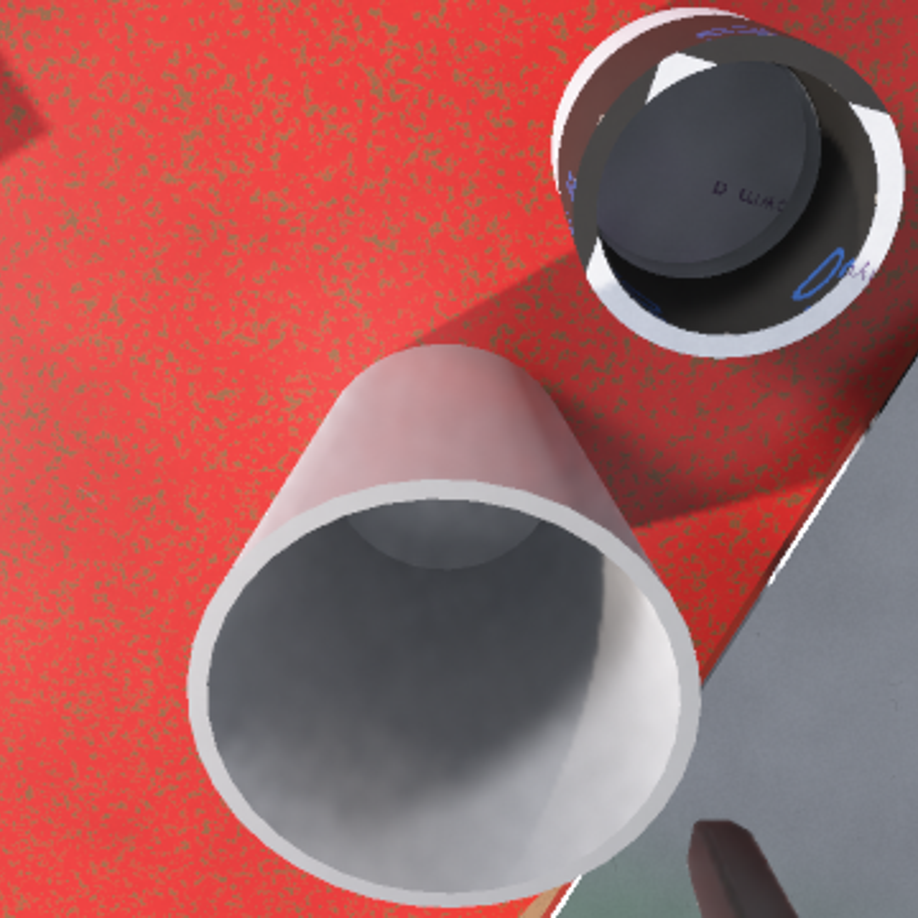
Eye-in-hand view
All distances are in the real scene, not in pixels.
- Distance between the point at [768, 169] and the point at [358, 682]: 122 mm
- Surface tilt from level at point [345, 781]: 83°
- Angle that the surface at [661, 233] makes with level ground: 0°
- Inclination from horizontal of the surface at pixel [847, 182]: 90°
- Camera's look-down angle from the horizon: 66°
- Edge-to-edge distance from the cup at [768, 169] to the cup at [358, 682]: 22 mm
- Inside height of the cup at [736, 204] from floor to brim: 42 mm
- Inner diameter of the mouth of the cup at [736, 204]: 42 mm
